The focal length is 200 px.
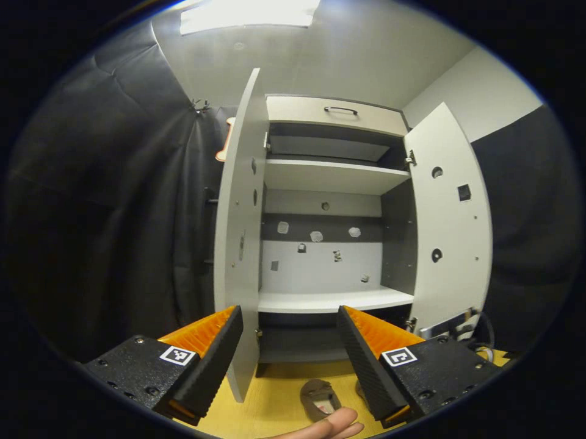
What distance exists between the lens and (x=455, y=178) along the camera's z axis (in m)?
0.330

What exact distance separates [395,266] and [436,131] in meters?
0.520

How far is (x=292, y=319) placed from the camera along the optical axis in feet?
2.078

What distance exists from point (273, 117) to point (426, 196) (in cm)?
53.0

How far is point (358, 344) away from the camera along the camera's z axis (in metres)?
0.085

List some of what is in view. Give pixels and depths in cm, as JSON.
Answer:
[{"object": "top drawer", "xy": [336, 112], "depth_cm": 54.6}]

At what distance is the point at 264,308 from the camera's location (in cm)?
42.9

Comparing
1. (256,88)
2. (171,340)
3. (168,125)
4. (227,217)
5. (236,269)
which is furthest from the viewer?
(168,125)

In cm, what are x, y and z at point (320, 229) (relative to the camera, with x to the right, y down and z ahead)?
(10.3, 4.3, 73.2)

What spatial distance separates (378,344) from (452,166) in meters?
0.474

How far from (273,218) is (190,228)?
0.373 meters

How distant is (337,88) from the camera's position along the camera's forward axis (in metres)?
1.532

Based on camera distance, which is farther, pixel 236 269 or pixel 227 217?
pixel 236 269

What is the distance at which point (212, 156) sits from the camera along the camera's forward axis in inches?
32.83

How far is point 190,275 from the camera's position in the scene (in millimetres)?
709

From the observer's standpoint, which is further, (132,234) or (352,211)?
(352,211)

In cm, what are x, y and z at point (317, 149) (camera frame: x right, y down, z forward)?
(9.5, -31.1, 71.6)

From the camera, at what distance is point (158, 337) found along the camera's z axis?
0.479m
